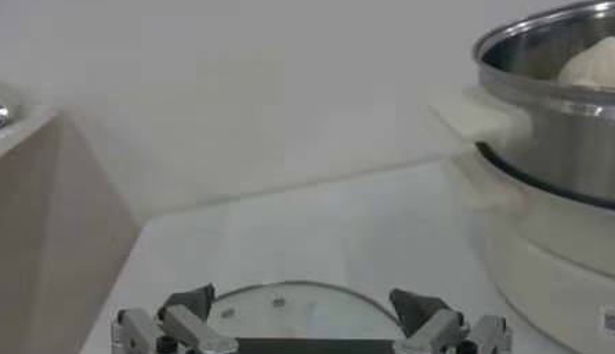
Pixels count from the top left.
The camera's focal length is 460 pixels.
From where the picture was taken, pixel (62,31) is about 59.4 cm away.
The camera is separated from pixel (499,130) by 31.0 cm.
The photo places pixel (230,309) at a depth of 46.0 cm.
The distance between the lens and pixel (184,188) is 69.9 cm.
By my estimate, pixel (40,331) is 81.9 cm from the camera.
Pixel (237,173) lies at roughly 69.1 cm from the camera.
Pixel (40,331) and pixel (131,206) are 34.4 cm apart.
